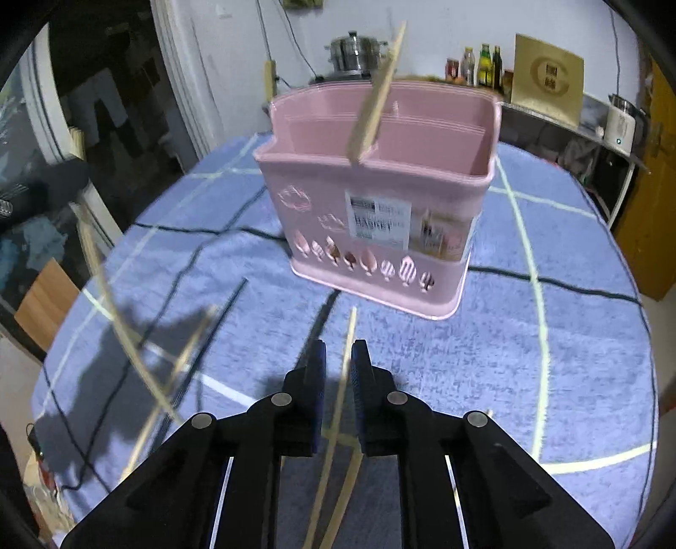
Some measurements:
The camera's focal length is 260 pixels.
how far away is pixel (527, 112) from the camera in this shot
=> approx. 593 mm
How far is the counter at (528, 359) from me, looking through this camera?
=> approx. 139 mm
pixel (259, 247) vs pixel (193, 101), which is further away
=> pixel (193, 101)
